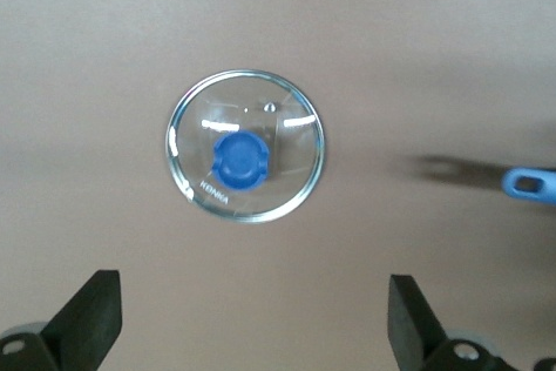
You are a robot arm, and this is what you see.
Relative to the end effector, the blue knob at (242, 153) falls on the left.
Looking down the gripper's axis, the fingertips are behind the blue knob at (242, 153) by 289 millimetres.
